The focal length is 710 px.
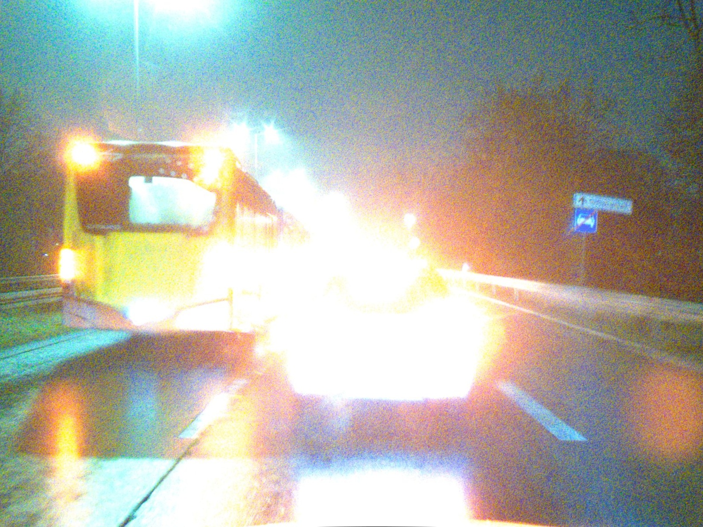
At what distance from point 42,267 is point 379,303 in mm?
48246

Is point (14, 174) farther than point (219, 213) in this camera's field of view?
Yes

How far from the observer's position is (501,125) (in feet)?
110

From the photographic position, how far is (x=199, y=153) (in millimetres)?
10543

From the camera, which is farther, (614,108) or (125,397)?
(614,108)

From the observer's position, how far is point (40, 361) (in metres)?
10.4

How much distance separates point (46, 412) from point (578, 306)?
18417 millimetres

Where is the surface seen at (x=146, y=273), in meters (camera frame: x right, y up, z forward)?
(-2.99, -0.14, 10.48)

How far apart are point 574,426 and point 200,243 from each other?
6.08 metres

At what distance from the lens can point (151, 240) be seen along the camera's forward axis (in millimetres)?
10483

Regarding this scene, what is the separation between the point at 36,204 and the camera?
4212 centimetres

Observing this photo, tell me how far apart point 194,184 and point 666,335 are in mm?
9726

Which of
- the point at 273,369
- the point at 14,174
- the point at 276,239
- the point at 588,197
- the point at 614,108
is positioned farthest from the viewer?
the point at 14,174

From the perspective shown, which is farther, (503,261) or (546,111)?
(503,261)

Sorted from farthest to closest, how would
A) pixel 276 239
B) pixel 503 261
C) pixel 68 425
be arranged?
pixel 503 261 → pixel 276 239 → pixel 68 425

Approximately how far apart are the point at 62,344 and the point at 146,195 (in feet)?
10.9

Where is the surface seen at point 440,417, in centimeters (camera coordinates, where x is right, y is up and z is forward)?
(78, -129, 620)

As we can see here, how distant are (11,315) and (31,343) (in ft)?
9.20

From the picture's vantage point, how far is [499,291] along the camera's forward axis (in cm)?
3175

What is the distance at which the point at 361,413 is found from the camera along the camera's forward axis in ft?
20.2

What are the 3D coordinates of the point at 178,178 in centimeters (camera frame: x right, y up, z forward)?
(-253, 119, 1044)

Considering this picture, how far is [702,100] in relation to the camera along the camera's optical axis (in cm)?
2486

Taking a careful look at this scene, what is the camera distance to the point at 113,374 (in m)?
9.33
